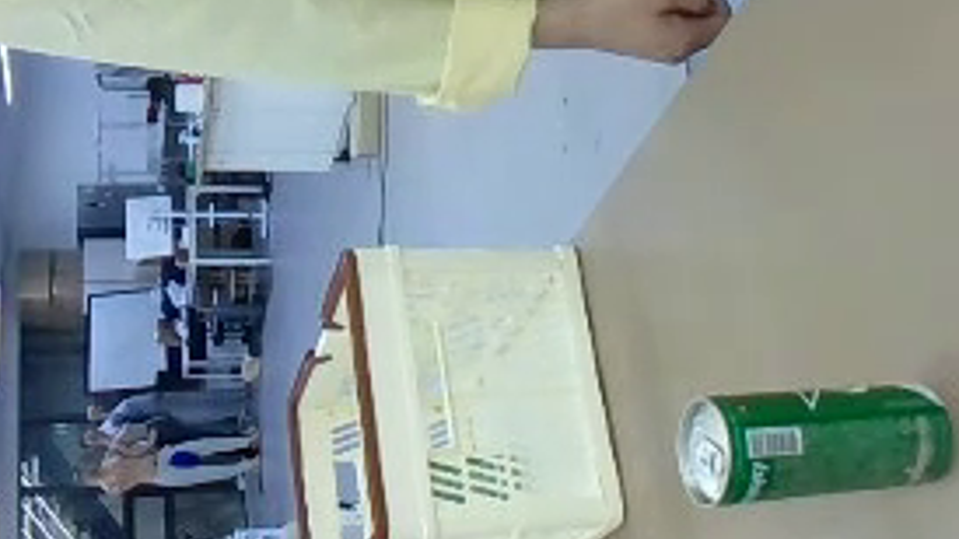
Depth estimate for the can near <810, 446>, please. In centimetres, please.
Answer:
~57 centimetres
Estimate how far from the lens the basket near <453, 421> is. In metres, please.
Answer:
~0.99 metres
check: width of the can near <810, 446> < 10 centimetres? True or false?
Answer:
True
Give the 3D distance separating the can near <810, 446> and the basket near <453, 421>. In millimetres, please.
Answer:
~457 millimetres
